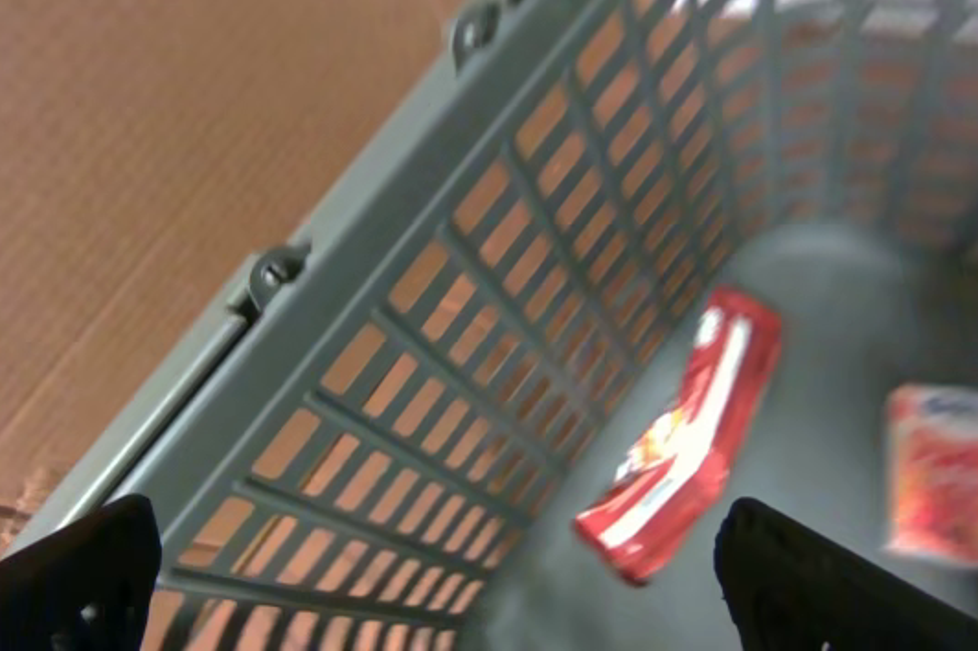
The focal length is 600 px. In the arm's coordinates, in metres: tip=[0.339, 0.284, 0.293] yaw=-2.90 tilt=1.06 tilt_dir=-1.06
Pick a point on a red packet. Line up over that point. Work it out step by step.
Red packet: pixel (635, 525)
Going straight down, the gripper lands at: (646, 635)
Offset right in the picture ~ 0.004 m
Offset up in the picture ~ 0.050 m
Picture right, in the arm's axes = (cos(yaw), sin(yaw)) = (cos(-2.90), sin(-2.90)) = (-0.971, -0.239)
Picture up, in the arm's axes = (-sin(yaw), cos(yaw)) = (0.239, -0.971)
Move = offset right * picture right + offset up * picture up = 0.004 * (-0.971, -0.239) + 0.050 * (0.239, -0.971) = (0.008, -0.050) m
New position = tip + move = (0.339, 0.284) + (0.008, -0.050) = (0.347, 0.234) m
Distance to move = sqrt(0.008**2 + (-0.050)**2) = 0.051 m
Already lined up (within 0.02 m)? 0.051 >= 0.02, so no
